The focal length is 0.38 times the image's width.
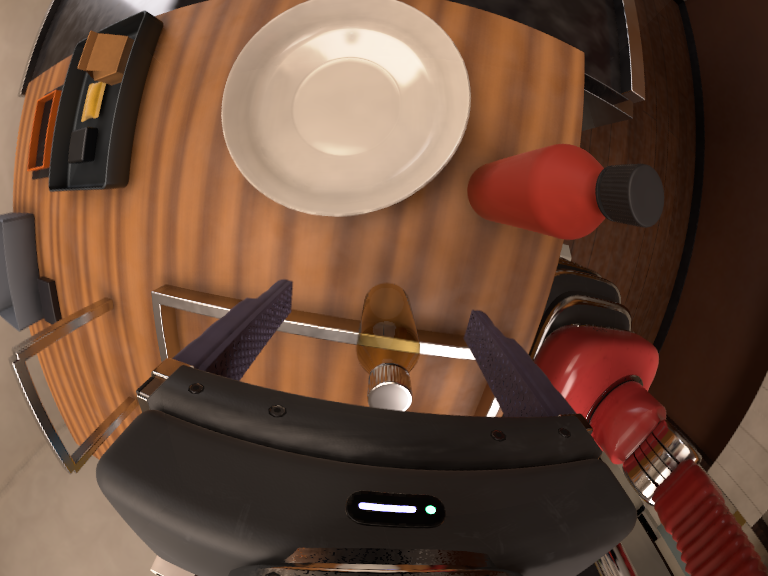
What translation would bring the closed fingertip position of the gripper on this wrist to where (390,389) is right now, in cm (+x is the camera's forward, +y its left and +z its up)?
(-5.2, -0.6, -4.0)

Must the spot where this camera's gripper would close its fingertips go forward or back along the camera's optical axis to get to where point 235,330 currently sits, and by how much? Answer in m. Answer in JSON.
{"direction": "back", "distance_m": 0.088}

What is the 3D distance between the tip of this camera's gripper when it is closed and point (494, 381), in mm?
93

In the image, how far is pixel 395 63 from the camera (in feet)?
0.747

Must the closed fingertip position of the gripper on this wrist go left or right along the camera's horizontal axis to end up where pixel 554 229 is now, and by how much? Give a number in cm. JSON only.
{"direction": "right", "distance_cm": 10.0}

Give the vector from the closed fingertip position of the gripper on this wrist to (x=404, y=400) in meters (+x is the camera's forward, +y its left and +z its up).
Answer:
(-0.049, -0.014, -0.047)

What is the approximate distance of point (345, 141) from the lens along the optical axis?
0.256 m

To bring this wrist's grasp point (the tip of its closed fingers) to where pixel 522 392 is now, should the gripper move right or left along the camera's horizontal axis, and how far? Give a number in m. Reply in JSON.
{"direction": "right", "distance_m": 0.065}

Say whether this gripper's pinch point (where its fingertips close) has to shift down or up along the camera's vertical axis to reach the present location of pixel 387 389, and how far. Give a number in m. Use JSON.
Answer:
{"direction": "down", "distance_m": 0.040}

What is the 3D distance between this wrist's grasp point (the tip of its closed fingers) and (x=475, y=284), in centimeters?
14.1

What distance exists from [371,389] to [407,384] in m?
0.021

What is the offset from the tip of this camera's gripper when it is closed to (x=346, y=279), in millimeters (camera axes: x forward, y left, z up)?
(96, 37, 25)

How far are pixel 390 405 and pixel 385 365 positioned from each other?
0.082 feet

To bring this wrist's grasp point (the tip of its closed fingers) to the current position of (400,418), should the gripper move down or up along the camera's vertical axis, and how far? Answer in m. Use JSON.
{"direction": "down", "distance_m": 0.018}

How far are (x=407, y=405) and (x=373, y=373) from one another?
2.8cm

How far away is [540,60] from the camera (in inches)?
8.99

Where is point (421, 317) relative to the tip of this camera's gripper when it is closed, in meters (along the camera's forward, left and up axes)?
(0.109, -0.043, -0.015)

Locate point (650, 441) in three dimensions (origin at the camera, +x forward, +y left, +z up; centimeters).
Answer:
(31.3, -46.5, -26.8)

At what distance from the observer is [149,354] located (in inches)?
13.22

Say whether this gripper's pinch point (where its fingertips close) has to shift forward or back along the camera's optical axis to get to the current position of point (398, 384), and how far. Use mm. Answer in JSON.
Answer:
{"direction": "back", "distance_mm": 52}
